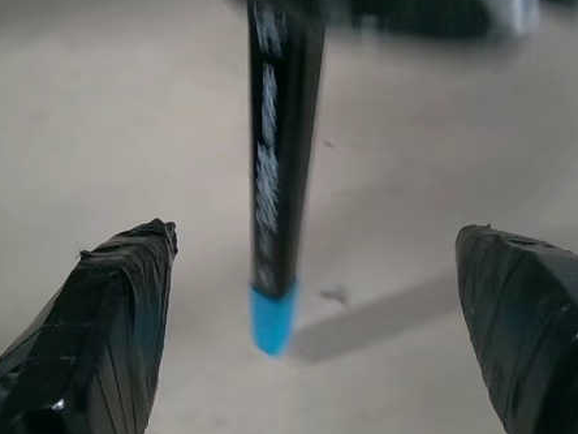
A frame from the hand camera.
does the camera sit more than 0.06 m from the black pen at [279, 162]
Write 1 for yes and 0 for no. 1
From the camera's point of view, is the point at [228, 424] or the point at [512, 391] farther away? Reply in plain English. The point at [228, 424] is further away.
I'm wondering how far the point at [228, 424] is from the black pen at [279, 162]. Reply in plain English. I get 0.091 m.
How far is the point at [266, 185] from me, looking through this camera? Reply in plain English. Around 0.099 m.
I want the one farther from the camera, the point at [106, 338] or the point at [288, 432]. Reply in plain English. The point at [288, 432] is more distant.
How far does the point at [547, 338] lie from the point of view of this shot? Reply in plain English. Estimated at 0.071 m.
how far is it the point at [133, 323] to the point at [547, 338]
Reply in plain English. My estimate is 0.058 m.
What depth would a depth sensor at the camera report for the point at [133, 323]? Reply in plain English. The depth is 0.074 m.
